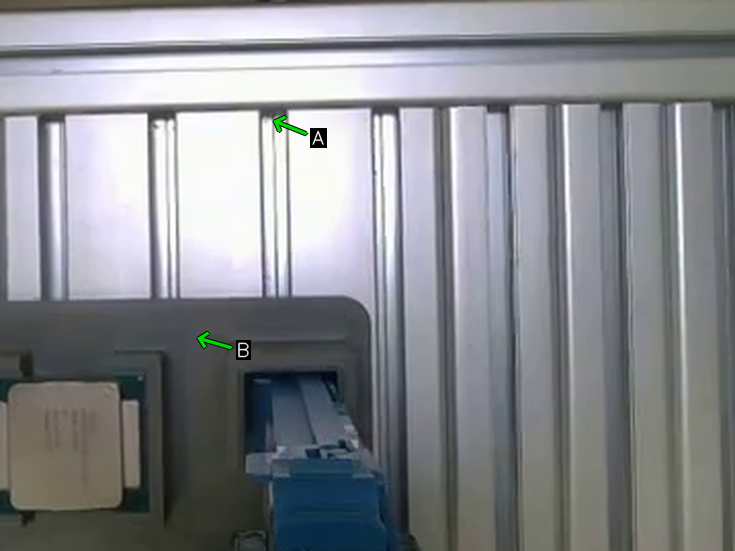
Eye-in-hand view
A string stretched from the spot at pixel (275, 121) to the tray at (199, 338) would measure 81 mm.
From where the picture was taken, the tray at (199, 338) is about 270 mm away.
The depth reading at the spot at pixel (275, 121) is 283 mm.
